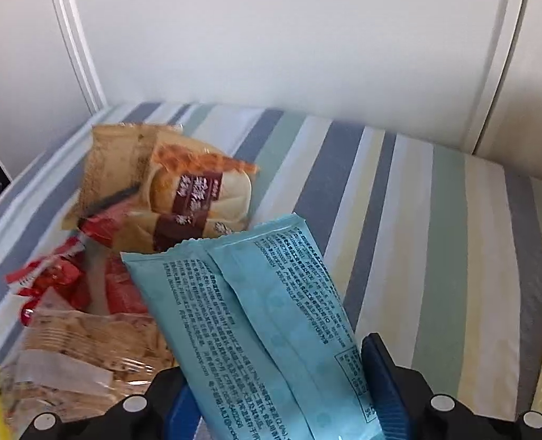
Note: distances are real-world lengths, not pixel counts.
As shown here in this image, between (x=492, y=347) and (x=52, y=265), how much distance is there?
275 millimetres

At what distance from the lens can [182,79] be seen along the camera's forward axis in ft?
1.030

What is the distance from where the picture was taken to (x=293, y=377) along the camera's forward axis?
0.092 metres

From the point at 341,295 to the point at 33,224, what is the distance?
0.262 meters

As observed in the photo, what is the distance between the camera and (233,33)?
26.1 centimetres

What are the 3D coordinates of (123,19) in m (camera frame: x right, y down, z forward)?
(-0.156, -0.214, 0.270)

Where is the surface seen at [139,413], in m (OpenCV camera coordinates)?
(-0.035, 0.048, 0.067)

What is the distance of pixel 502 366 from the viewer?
138 mm

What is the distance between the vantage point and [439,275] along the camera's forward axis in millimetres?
180

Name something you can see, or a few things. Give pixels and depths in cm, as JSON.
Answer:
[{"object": "light blue snack packet", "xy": [262, 331], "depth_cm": 10.2}, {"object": "striped bed cover", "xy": [423, 236], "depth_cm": 20.0}]

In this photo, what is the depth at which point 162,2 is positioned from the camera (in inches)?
9.82

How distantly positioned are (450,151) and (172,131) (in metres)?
0.242

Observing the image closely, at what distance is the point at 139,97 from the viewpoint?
346mm

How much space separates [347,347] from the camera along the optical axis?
0.105 meters

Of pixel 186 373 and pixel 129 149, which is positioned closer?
pixel 186 373

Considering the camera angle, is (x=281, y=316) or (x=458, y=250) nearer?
(x=281, y=316)

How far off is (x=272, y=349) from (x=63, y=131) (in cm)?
48.6

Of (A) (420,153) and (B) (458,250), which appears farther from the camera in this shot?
(A) (420,153)
